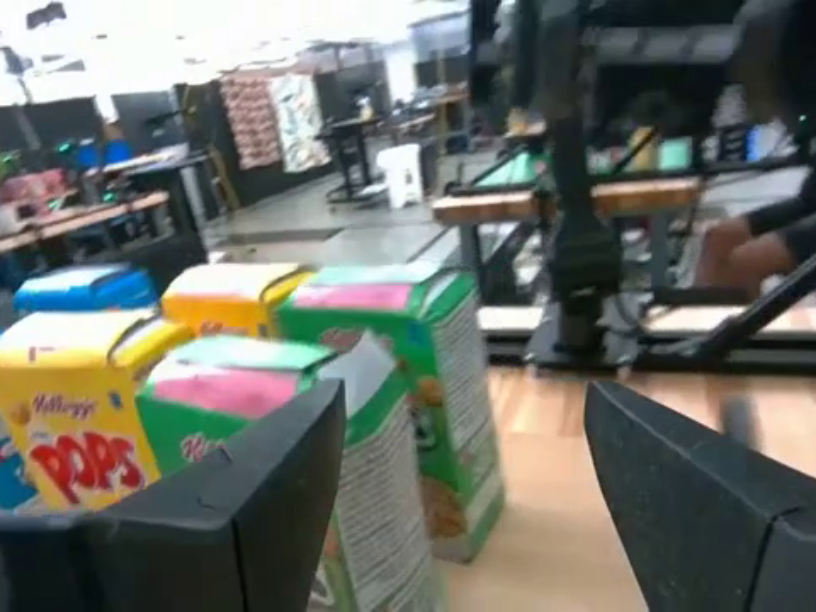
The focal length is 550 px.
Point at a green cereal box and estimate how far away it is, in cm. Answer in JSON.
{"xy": [398, 303], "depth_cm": 19.6}
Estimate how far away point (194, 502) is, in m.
0.059
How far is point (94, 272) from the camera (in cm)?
32.1
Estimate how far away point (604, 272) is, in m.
0.616
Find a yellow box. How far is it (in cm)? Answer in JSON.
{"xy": [70, 359], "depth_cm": 19.9}
